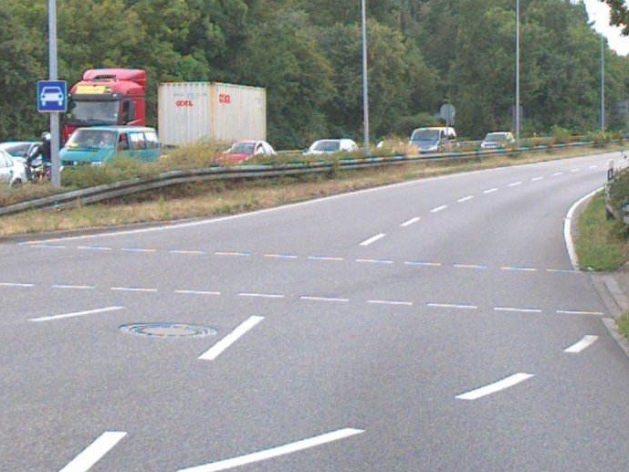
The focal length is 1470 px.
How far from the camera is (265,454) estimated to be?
7.77m

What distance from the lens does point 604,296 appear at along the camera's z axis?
17.6 m

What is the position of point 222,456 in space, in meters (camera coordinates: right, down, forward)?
(-0.47, 1.08, 7.69)

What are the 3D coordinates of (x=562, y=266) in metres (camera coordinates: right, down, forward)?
(3.71, 0.42, 21.96)

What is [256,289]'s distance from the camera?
54.5 feet

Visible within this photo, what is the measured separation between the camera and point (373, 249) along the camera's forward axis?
919 inches

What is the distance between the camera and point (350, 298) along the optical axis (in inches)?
641

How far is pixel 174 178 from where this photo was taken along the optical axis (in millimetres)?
36206

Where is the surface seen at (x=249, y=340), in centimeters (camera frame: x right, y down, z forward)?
(-54, 83, 1248)

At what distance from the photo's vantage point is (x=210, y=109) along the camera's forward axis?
59.6 m

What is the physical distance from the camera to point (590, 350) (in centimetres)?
1242

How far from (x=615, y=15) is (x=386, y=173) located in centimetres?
1293

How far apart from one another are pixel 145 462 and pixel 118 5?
69932mm

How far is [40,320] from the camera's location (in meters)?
13.2

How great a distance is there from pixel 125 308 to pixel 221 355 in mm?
3248
